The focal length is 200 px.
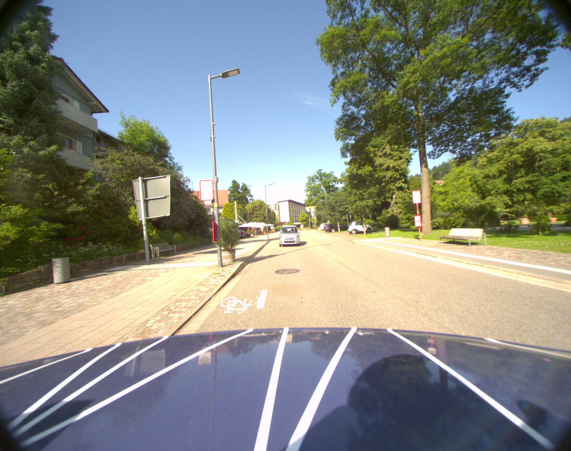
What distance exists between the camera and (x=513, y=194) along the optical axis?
49456 mm

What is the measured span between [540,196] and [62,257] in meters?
74.9

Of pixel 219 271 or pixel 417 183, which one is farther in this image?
pixel 417 183

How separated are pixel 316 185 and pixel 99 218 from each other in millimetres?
51662

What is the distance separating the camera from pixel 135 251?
11322 mm

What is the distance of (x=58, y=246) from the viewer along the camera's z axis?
8212 mm

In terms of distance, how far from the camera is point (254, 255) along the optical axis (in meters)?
11.3

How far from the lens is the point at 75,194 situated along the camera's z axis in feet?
30.0

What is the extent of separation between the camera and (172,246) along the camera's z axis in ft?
45.0

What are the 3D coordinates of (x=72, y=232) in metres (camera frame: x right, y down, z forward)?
(-9.11, 0.19, 8.53)

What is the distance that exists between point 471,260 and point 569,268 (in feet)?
6.66

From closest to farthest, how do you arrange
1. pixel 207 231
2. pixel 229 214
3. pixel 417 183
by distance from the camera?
pixel 207 231 → pixel 417 183 → pixel 229 214

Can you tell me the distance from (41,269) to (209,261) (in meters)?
5.32

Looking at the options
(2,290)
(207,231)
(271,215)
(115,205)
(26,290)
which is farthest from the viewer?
(271,215)

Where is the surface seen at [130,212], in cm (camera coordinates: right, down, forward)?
(-1139, -112, 1464)

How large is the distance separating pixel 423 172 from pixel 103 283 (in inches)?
734

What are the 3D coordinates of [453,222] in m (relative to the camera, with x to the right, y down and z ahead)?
(14.84, -0.49, 17.82)

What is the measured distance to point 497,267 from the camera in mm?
6064

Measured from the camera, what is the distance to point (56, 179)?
8.90m

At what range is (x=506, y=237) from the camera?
36.0ft

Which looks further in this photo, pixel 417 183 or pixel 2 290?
pixel 417 183

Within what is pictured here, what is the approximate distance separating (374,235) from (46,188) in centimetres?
2145

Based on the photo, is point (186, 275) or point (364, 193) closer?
point (186, 275)
